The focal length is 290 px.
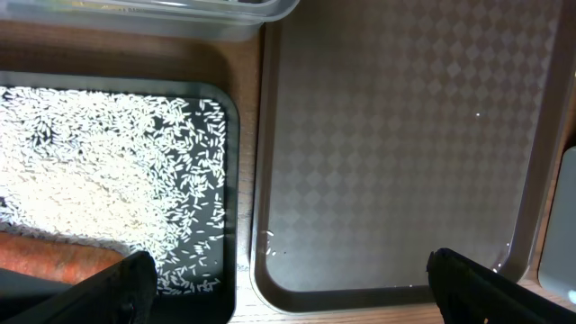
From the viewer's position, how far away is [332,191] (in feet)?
0.864

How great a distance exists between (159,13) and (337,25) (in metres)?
0.136

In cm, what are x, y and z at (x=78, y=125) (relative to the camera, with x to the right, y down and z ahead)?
(-15.4, -2.7, 21.1)

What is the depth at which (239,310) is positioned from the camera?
0.265 metres

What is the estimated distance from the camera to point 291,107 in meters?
0.243

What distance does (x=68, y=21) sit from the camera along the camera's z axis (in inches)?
7.87

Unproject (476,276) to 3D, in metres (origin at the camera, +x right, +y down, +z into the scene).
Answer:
(0.047, 0.029, 0.073)

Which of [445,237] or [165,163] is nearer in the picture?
[165,163]

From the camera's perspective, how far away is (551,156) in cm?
29.6

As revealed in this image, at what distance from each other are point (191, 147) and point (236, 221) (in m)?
0.072

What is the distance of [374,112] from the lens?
25.9 cm

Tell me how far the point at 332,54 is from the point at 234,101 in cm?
9.0

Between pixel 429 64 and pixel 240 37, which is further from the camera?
pixel 429 64

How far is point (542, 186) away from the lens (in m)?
0.301

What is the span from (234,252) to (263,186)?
0.202 feet

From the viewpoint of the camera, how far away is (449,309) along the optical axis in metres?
0.085

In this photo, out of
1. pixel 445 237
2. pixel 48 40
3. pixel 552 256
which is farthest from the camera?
pixel 552 256

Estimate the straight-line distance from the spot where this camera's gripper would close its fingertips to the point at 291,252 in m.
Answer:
0.176

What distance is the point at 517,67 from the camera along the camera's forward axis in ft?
0.924

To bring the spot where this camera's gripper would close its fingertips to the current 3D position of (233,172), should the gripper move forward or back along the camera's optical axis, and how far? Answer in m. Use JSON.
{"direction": "forward", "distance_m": 0.146}

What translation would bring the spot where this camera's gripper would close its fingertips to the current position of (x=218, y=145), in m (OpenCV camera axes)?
(-0.057, -0.048, 0.140)

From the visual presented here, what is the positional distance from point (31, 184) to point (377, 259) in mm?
295

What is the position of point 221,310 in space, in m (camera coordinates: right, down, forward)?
(-0.058, 0.125, 0.246)

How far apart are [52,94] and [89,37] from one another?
1.90 inches

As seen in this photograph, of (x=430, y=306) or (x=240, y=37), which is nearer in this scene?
(x=240, y=37)

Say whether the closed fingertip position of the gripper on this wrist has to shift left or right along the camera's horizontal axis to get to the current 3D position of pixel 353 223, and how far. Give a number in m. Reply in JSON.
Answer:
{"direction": "right", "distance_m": 0.060}

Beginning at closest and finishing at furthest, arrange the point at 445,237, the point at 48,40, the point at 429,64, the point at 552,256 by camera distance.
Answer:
the point at 48,40
the point at 429,64
the point at 445,237
the point at 552,256
